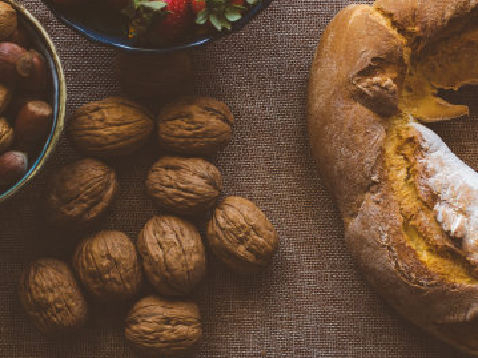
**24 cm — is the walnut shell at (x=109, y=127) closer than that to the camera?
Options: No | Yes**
No

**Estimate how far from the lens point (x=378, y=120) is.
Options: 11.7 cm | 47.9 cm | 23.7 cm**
47.9 cm

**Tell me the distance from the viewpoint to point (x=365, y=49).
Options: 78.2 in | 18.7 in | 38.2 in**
18.7 in

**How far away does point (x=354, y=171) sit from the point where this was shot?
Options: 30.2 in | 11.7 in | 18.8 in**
18.8 in

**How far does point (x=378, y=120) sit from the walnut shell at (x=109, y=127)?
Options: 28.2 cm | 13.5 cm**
13.5 cm

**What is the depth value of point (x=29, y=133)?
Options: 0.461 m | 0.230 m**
0.461 m

